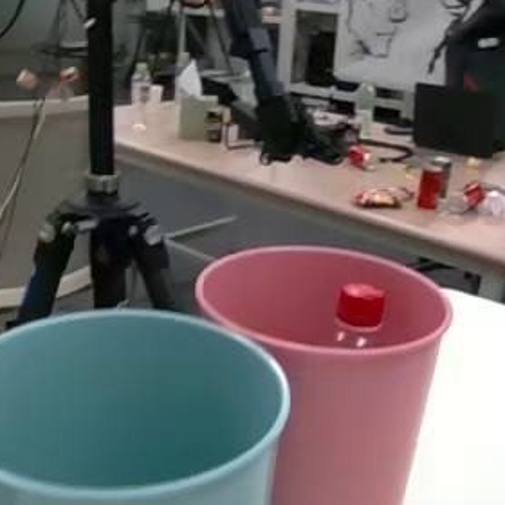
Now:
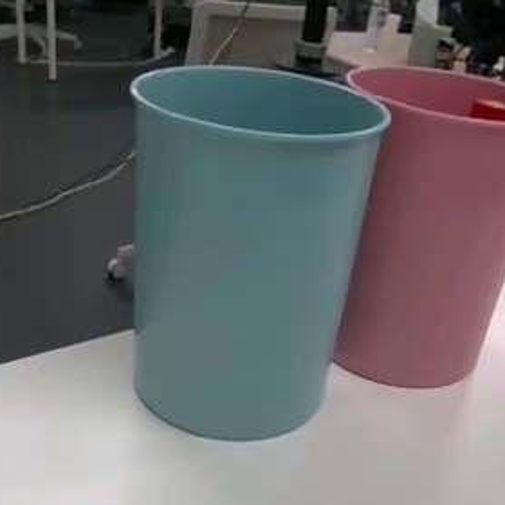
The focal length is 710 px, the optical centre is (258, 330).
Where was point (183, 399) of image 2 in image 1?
out of view
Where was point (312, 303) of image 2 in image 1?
out of view
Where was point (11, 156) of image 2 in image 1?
out of view
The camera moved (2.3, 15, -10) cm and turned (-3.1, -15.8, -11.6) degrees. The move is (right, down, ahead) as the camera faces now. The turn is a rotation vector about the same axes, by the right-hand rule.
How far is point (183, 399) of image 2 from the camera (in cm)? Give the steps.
Same point in image 1: out of view, so can't triangulate
Depth by eye ≈ 48.8 cm
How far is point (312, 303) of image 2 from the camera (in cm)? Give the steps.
Same point in image 1: out of view, so can't triangulate
Depth by eye ≈ 45.8 cm
